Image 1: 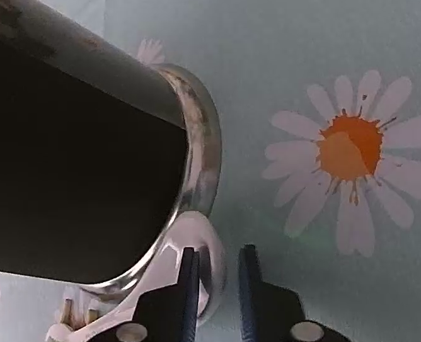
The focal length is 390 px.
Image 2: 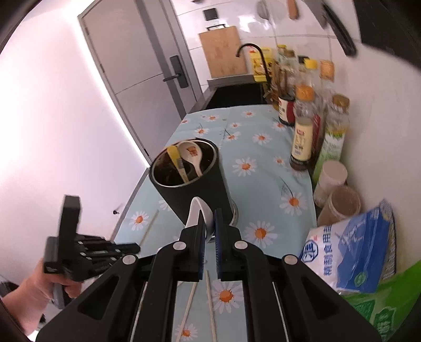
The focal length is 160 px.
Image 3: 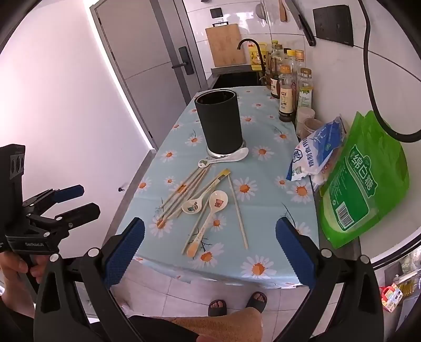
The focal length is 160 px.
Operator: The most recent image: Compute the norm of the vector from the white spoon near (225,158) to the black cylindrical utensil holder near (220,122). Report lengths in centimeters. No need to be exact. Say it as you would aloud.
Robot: ten centimetres
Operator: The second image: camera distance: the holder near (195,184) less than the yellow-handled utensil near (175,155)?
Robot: yes
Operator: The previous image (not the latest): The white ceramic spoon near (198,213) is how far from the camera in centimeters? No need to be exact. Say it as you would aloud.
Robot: twelve centimetres
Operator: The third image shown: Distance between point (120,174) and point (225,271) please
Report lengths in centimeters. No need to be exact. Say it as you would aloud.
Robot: one hundred seventy centimetres
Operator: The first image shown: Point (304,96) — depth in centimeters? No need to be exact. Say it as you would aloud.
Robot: thirteen centimetres
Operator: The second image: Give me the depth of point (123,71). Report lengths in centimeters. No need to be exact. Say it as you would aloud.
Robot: one hundred seven centimetres
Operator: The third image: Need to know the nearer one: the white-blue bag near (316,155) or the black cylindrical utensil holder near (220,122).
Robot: the white-blue bag
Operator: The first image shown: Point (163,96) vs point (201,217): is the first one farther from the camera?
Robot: yes
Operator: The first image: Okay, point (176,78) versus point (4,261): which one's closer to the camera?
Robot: point (4,261)
